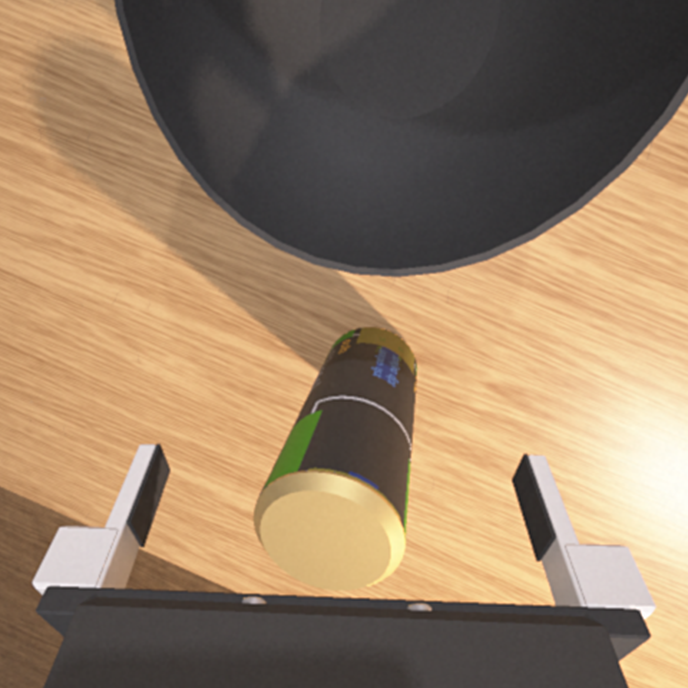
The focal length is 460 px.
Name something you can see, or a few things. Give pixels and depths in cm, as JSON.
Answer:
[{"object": "can", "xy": [346, 467], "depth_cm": 14.8}, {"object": "bowl", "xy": [413, 88], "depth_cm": 20.8}]

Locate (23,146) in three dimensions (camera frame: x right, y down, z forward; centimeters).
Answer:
(-18.2, -11.2, 25.4)

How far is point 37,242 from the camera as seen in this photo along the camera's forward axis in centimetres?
27.8

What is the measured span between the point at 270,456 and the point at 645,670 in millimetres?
309

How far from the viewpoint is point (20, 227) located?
0.28 m

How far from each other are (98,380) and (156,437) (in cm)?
5.8

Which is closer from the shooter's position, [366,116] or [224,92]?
[224,92]

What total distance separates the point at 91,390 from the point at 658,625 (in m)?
0.42

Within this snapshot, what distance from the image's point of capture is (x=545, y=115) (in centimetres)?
18.7

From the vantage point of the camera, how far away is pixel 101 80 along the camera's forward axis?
0.23 m

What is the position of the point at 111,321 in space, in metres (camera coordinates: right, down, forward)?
(-0.152, -0.014, 0.292)

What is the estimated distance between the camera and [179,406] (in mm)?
310

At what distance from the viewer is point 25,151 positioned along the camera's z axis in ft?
0.84

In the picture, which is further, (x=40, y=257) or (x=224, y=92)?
(x=40, y=257)

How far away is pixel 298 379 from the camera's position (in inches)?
11.21

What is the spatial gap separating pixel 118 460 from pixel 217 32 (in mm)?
294

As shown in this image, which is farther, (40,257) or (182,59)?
(40,257)

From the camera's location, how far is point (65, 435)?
0.34 metres
